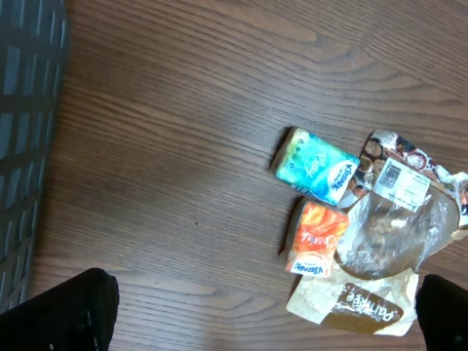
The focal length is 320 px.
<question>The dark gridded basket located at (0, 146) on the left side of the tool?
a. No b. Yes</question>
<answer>b</answer>
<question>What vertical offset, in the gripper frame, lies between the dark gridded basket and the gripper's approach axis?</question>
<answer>Up 0.4 in</answer>
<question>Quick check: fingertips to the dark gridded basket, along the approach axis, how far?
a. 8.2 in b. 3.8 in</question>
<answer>b</answer>
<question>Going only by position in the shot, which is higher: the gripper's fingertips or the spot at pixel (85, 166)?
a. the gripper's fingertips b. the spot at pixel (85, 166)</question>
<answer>b</answer>
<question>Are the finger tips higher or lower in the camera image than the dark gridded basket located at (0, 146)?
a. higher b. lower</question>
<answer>b</answer>
